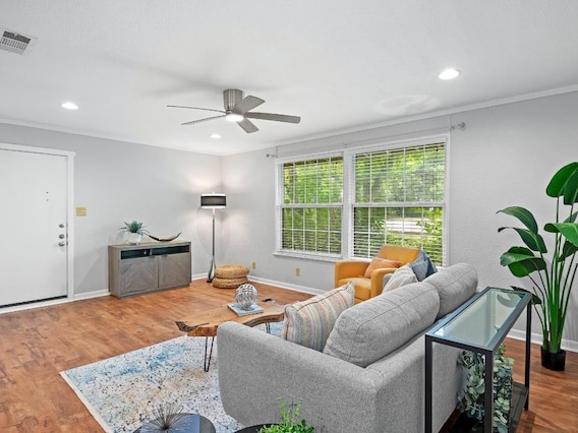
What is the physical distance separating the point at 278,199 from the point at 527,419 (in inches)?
175

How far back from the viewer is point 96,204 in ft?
17.4

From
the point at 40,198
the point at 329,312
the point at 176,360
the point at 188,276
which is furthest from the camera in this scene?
the point at 188,276

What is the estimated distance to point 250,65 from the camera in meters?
2.79

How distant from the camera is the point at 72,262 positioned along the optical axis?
5078mm

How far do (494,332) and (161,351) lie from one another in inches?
110

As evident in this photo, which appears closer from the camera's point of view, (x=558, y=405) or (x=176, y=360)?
(x=558, y=405)

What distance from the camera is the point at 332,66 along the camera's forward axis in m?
2.81

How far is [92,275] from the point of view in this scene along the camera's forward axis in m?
5.27

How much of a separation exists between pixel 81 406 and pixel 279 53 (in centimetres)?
285

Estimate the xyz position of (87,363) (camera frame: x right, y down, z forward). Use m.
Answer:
(-1.73, 1.26, 2.95)

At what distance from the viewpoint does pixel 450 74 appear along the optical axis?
9.64 ft

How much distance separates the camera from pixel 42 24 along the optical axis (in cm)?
220

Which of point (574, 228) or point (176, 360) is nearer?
point (574, 228)

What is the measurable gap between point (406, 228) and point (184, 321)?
2.97m

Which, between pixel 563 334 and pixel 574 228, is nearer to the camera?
pixel 574 228

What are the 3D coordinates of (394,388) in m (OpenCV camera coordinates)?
(0.41, 0.67, 1.33)

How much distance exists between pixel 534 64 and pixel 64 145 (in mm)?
5700

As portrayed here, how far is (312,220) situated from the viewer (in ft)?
18.1

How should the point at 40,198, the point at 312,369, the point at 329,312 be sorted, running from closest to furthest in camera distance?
the point at 312,369 → the point at 329,312 → the point at 40,198

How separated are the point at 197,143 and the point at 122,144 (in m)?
1.18

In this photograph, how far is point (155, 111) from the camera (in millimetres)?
4094

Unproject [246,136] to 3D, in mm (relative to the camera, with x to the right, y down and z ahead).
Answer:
(-665, -1261, 5423)
